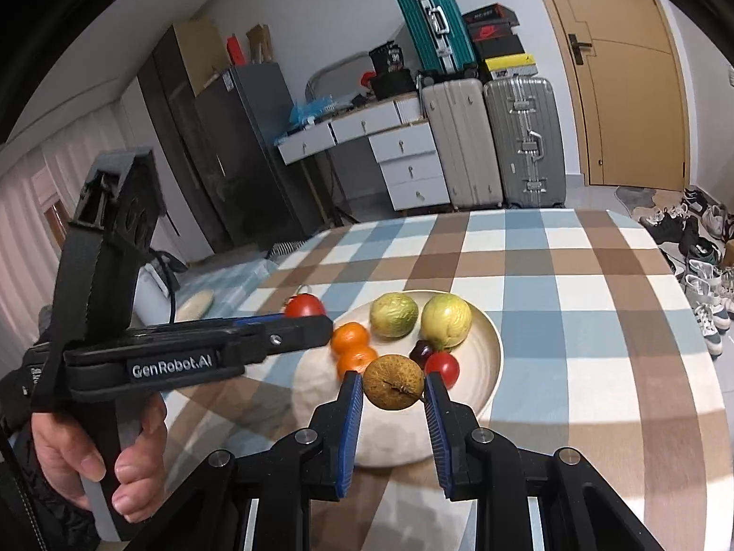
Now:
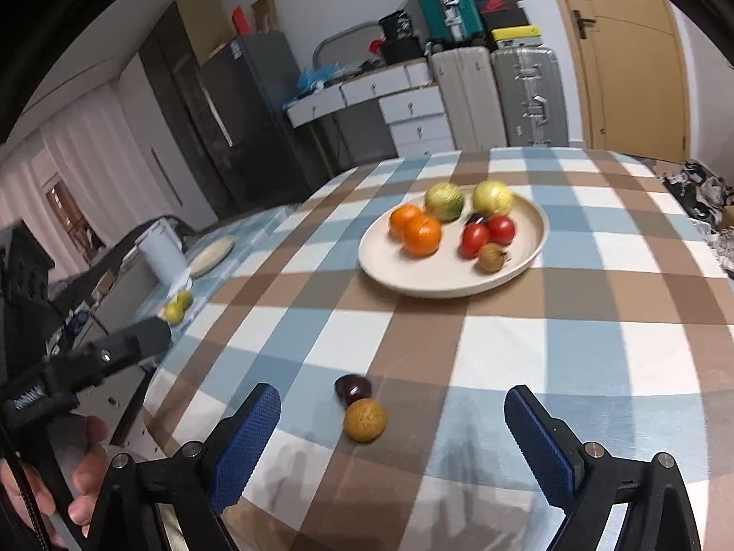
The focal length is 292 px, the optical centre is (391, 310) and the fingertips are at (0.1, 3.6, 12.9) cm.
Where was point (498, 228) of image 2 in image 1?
[441, 370]
